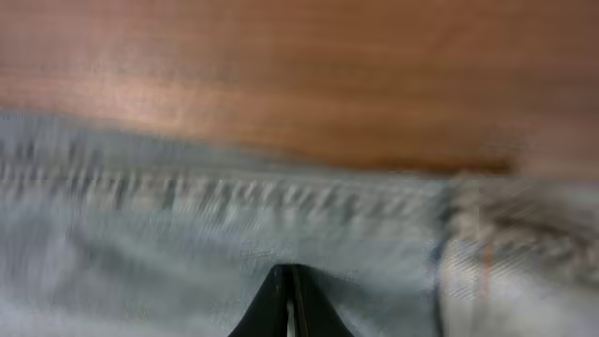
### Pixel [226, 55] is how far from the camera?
Roughly 10.0 cm

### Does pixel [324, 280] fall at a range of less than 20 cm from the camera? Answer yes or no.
Yes

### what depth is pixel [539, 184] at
Roughly 8.7 cm

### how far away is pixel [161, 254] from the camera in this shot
Roughly 10.4 cm

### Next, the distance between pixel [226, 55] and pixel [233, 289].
Roughly 7.8 cm

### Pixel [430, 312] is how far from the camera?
Roughly 9.5 cm

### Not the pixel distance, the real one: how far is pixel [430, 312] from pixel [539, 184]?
Roughly 5.0 cm

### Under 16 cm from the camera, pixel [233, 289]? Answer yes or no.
Yes

